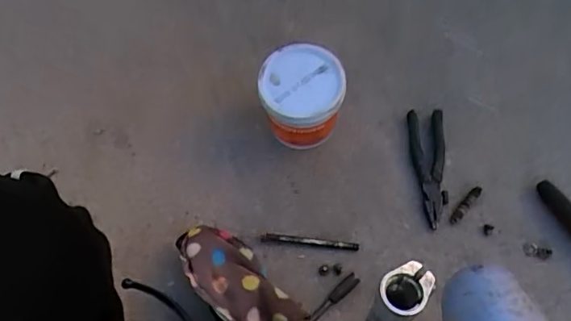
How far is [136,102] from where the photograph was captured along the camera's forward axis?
0.89 meters

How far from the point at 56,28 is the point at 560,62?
89.8 cm

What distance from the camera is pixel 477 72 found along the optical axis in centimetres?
85.6

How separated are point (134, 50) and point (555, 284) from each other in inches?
29.38

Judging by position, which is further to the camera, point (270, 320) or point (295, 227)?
point (295, 227)

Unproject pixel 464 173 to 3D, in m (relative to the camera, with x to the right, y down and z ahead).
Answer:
(0.276, 0.021, 0.750)

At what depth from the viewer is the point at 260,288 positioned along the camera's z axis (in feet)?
2.02

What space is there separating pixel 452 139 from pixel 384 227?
188 mm

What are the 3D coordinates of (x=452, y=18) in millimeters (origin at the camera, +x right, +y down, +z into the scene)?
(340, -289, 991)

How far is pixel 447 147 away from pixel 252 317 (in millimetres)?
402

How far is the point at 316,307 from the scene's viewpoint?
669 millimetres

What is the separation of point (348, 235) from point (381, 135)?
0.18 m

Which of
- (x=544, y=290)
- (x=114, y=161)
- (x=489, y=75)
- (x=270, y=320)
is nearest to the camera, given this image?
(x=270, y=320)

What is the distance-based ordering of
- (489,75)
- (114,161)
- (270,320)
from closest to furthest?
(270,320) → (114,161) → (489,75)

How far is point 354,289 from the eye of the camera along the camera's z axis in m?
0.67

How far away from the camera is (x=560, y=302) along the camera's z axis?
0.67m

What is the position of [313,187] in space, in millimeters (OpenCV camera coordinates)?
(42, 41, 735)

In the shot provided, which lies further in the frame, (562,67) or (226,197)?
(562,67)

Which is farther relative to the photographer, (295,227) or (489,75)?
(489,75)

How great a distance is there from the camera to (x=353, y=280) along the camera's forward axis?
0.68 metres

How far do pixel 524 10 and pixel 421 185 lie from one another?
41.7cm

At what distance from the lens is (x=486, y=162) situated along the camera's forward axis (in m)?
0.76

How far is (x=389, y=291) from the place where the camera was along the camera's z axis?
1.325 ft
